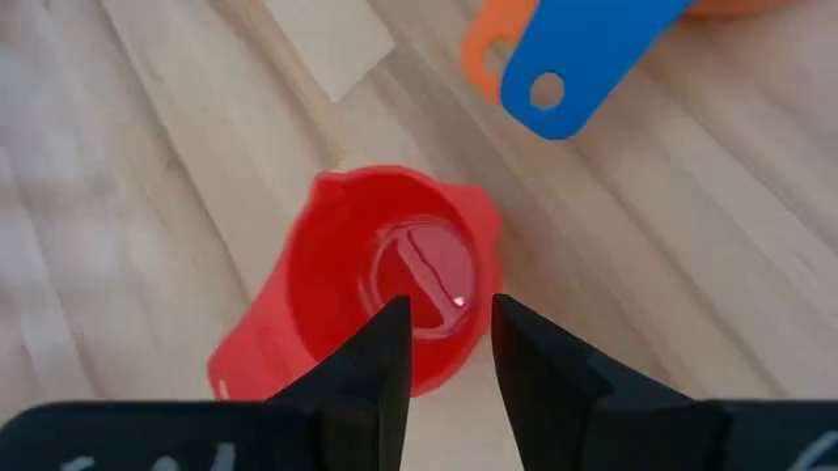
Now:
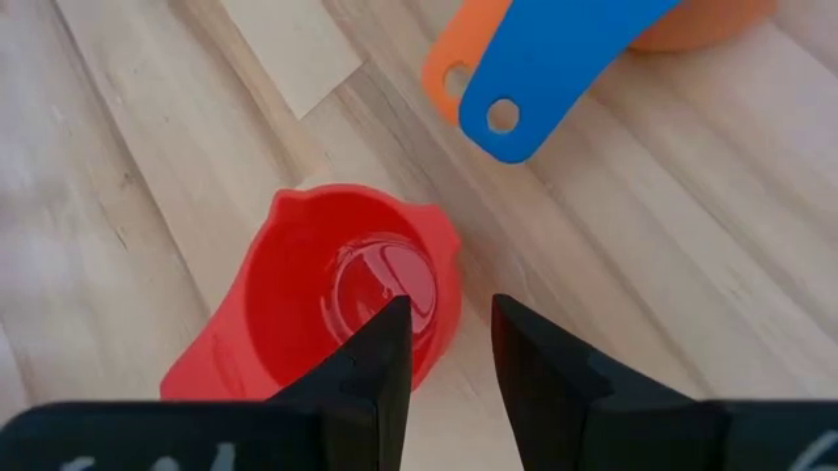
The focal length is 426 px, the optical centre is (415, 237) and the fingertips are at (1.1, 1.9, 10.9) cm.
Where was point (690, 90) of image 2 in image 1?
[746, 58]
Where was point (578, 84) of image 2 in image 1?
[626, 56]
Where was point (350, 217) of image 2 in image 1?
[389, 199]
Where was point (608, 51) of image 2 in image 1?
[657, 21]
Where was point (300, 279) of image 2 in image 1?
[339, 261]
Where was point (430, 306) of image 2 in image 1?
[469, 290]
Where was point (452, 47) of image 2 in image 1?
[492, 22]
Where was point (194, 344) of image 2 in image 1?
[237, 328]
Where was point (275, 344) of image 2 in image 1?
[316, 327]
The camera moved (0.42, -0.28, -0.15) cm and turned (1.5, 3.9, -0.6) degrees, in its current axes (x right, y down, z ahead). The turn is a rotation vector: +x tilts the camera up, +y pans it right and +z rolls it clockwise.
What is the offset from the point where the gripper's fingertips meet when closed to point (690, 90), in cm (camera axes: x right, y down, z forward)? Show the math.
In image 1: (746, 58)
Lens distortion: small, but the shift is too small to rely on once the turn is undone
Estimated depth ≈ 15.2 cm
Right of the camera ≈ 10.0 cm
Down from the camera ≈ -5.3 cm
Offset = (right, down, depth) − fingertips = (10.0, -5.3, 15.2) − (1.1, 1.9, 10.9) = (8.9, -7.2, 4.3) cm
Between the fingers? no
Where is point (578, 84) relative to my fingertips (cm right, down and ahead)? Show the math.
In image 1: (626, 56)
Lens distortion: small, but the shift is too small to rely on once the turn is undone
Estimated depth ≈ 11.7 cm
Right of the camera = (x − centre x) × depth / focal length = (578 − 415) × 11.7 / 426 = 4.5 cm
Down from the camera = (y − centre y) × depth / focal length = (84 − 237) × 11.7 / 426 = -4.2 cm
Offset = (right, down, depth) − fingertips = (4.5, -4.2, 11.7) − (1.1, 1.9, 10.9) = (3.4, -6.1, 0.8) cm
Between the fingers? no
